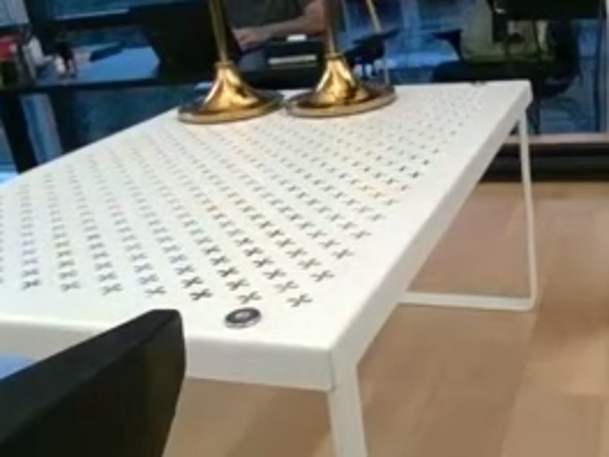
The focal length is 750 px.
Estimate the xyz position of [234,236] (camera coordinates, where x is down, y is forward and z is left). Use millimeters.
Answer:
(3, 269, 24)

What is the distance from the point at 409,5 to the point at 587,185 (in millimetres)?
2663

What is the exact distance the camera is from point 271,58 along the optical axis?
85.74 inches

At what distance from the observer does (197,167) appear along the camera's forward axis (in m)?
0.363

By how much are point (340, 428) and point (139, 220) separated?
0.466ft

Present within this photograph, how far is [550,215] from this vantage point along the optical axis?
0.647m

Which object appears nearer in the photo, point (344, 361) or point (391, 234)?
point (344, 361)

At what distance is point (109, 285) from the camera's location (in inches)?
9.50

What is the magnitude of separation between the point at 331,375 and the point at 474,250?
1.437ft

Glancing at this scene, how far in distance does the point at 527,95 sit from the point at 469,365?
0.546ft

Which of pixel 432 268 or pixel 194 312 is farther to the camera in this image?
pixel 432 268

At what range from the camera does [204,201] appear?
31.0 cm

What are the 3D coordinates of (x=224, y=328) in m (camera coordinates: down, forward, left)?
(0.026, 0.201, 0.020)

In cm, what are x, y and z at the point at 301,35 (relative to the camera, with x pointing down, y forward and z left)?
(-64.8, 251.3, 0.6)

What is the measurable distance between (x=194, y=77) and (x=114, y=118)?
1.593 meters

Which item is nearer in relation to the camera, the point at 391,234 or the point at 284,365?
the point at 284,365

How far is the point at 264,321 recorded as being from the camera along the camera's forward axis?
0.663 ft

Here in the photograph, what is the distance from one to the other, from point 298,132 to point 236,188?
3.49 inches

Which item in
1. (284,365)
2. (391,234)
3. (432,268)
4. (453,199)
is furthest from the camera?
(432,268)

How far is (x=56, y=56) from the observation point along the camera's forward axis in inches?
107.03

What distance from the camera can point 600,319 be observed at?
472mm

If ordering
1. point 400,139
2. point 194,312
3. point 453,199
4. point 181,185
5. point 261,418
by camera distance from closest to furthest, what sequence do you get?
point 194,312
point 453,199
point 181,185
point 400,139
point 261,418

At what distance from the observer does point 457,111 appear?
0.400 metres
